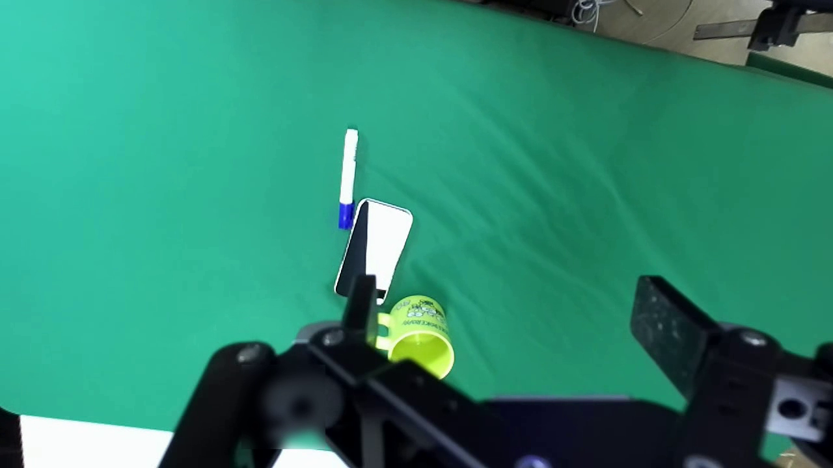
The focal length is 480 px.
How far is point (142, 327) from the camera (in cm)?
68.0
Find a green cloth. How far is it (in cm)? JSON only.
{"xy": [594, 161], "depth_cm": 63.3}
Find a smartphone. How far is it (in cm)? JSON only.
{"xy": [382, 221], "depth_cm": 64.1}
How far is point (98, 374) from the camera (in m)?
0.702
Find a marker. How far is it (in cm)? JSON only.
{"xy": [351, 137], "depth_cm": 59.6}
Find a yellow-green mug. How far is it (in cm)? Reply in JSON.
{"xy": [403, 346], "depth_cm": 68.1}
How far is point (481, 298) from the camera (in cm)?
69.9
